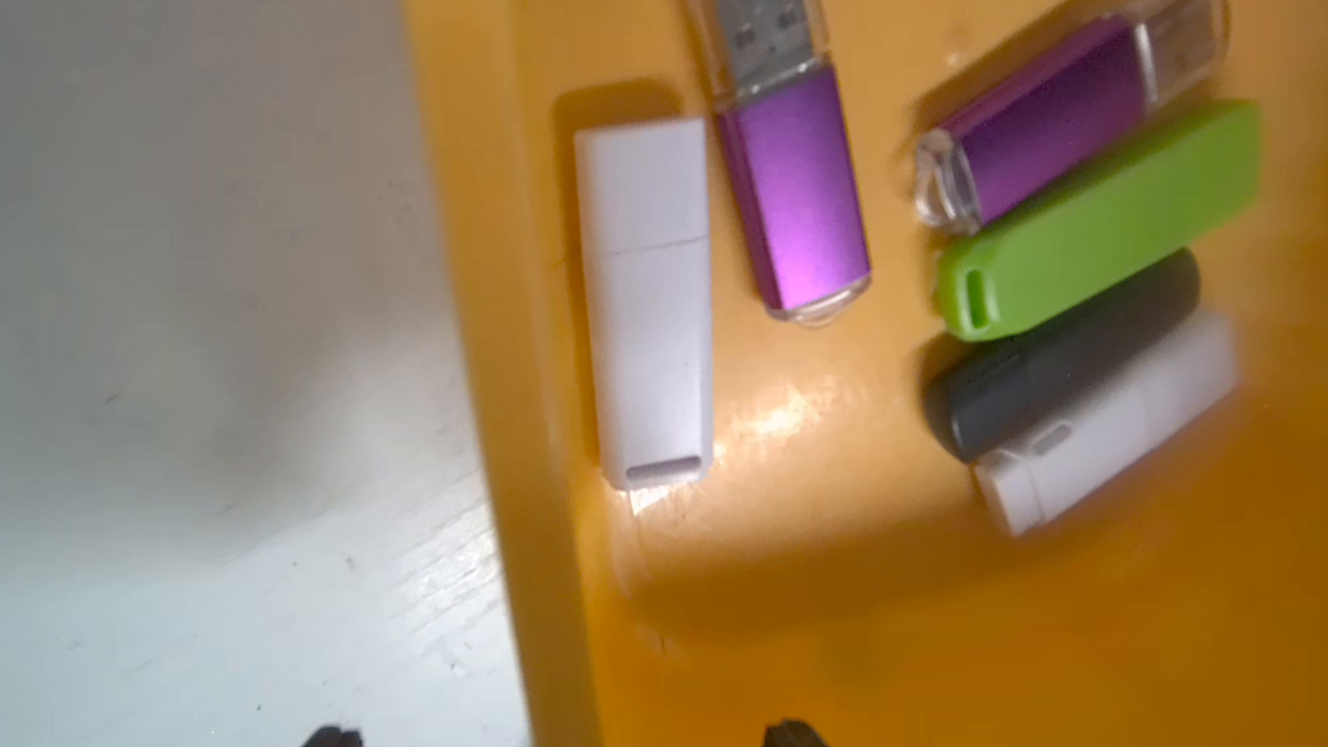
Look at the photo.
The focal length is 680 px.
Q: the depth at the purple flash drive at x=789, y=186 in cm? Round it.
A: 10 centimetres
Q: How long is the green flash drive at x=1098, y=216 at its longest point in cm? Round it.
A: 6 centimetres
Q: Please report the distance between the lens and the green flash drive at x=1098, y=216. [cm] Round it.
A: 11 centimetres
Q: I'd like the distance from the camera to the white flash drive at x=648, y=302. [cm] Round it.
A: 11 centimetres
